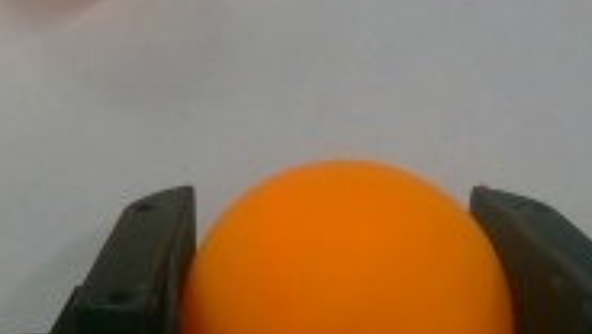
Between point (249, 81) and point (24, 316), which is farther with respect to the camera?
point (249, 81)

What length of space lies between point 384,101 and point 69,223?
6.2cm

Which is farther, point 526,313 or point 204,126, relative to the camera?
point 204,126

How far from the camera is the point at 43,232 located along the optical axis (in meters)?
0.12

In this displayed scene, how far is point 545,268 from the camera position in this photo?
0.08 m

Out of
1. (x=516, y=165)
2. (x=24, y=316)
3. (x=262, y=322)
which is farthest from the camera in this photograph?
(x=516, y=165)

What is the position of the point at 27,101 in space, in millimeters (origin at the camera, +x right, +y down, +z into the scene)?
(-51, -12, 131)

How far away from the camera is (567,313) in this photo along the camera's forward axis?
71 millimetres

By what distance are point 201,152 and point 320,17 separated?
0.04 m

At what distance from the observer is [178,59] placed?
0.453 feet

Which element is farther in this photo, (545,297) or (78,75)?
(78,75)

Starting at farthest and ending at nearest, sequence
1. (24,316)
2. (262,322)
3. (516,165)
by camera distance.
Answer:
(516,165) → (24,316) → (262,322)

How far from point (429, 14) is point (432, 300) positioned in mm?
91

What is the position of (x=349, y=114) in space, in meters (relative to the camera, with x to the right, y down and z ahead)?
(0.010, -0.010, 0.132)

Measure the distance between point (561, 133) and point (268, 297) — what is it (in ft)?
0.27

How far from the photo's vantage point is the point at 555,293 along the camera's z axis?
0.243 feet

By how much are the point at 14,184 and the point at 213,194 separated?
0.115 feet

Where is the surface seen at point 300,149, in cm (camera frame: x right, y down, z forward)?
(0.1, -0.3, 12.7)

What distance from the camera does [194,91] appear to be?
13.4cm

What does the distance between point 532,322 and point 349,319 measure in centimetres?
2.4

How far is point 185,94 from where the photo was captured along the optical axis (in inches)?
5.24

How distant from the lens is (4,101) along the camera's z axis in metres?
0.13

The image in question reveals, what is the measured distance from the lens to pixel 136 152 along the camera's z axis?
0.410 feet
